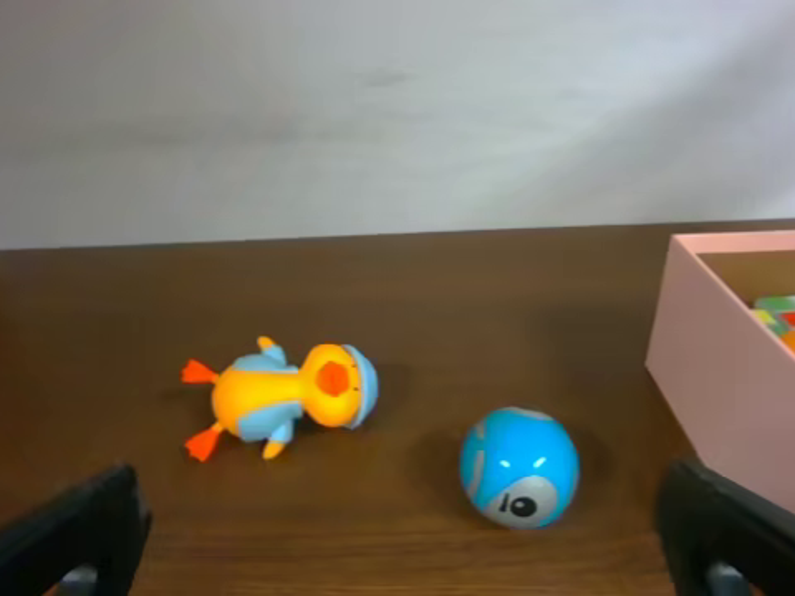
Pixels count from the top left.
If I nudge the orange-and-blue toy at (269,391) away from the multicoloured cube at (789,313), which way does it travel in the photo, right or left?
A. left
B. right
A
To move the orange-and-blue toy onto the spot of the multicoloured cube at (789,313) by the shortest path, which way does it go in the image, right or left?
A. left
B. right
B
